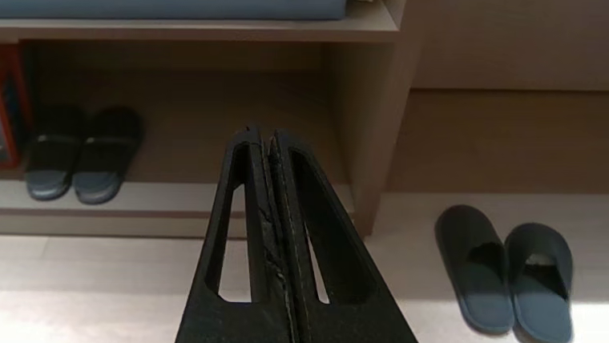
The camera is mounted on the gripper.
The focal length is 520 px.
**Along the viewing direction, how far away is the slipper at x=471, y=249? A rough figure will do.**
The depth is 36 inches.

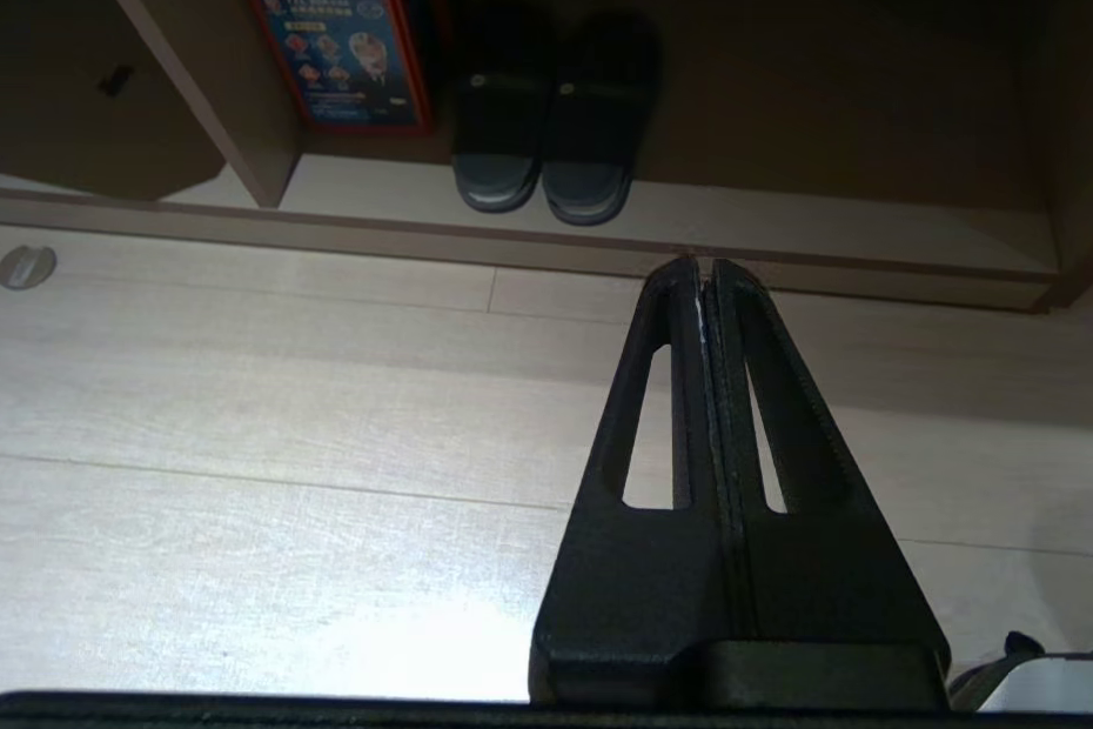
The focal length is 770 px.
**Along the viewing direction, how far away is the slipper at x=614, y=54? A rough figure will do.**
The depth is 32 inches.

